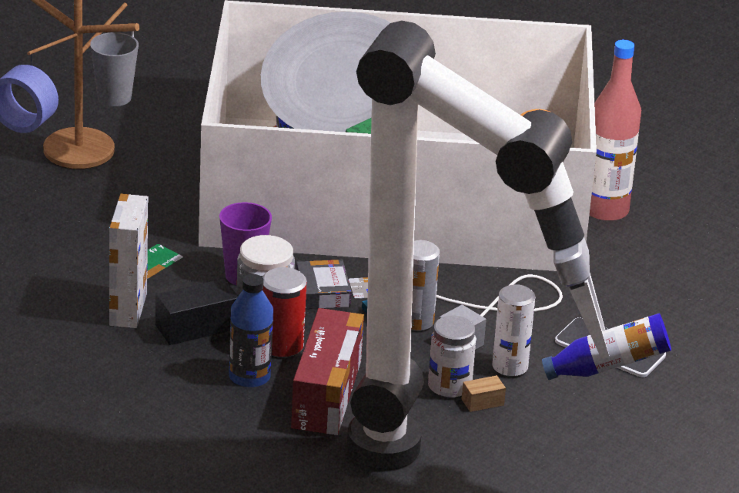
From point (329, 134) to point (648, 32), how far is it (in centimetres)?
98.3

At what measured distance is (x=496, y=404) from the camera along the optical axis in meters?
4.07

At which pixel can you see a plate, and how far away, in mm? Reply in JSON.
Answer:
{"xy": [320, 72], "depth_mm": 4496}

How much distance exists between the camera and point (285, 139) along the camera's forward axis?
4275mm

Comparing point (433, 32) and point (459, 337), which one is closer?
point (459, 337)

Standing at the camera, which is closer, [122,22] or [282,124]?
[282,124]

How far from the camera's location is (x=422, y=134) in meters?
4.70

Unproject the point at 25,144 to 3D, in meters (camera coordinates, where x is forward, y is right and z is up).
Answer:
(4.615, -0.565, 0.167)

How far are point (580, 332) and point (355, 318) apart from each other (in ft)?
1.20

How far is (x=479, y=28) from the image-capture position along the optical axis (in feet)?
15.09

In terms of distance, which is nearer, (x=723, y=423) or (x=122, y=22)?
(x=723, y=423)

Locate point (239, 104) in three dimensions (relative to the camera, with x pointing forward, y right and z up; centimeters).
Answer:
(470.0, -21.8, 23.7)

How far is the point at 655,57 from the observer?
4.97 m

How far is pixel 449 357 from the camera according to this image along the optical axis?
4043mm

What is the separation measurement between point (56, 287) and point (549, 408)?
30.70 inches

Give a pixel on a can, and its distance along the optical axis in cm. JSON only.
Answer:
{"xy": [424, 284], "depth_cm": 417.6}

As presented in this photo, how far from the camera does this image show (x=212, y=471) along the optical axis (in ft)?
12.84

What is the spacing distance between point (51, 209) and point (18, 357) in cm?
40.4

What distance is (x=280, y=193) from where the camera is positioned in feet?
14.20
